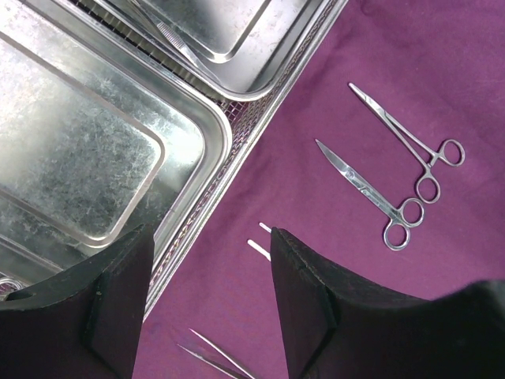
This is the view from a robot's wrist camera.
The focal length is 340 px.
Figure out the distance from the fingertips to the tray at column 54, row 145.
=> ~15.3 cm.
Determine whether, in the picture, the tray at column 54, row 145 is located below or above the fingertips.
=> Above.
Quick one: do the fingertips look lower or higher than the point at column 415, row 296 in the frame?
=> Higher.
